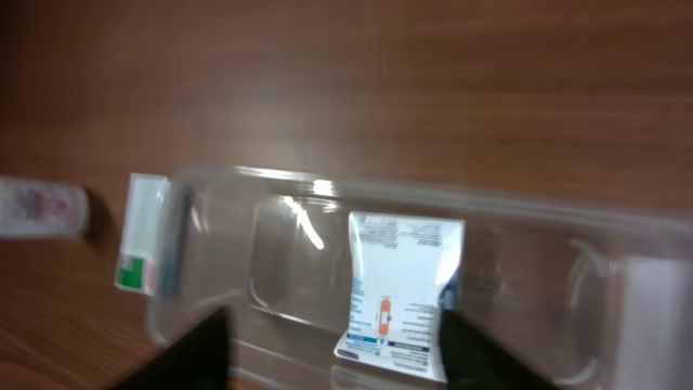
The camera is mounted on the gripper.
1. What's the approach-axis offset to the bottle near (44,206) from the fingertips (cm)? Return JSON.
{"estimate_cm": 26.7}
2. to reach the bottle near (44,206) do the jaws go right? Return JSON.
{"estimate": false}
